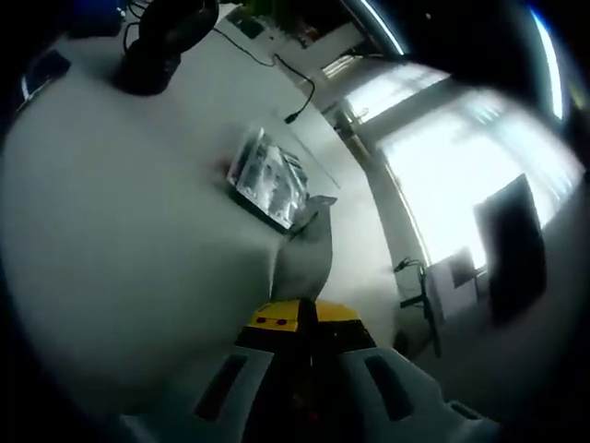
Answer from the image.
the spot at pixel (212,196) distance from lens: 20.2 cm.
the spot at pixel (386,289) z-depth: 55.4 cm.
less depth (the spot at pixel (165,329) vs the spot at pixel (313,53)): The spot at pixel (165,329).
depth of the spot at pixel (432,299): 56.3 cm.
the spot at pixel (356,148) observed depth: 187.7 cm.
sensor-to-spot at pixel (438,216) distance: 113.2 cm.
